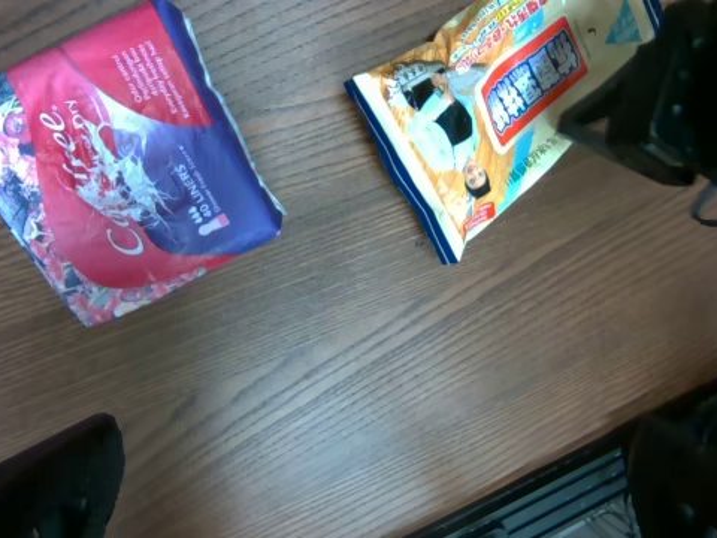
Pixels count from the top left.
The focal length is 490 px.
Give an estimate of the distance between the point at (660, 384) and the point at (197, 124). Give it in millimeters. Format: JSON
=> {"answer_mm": 454}
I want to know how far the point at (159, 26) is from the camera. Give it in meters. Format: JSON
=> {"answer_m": 0.230}
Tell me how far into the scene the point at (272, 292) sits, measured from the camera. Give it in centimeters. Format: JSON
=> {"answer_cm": 33.4}
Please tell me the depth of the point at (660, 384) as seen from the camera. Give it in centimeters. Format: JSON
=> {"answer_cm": 44.6}
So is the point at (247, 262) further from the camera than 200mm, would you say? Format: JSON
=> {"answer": true}
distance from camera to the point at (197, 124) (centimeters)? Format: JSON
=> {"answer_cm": 24.5}
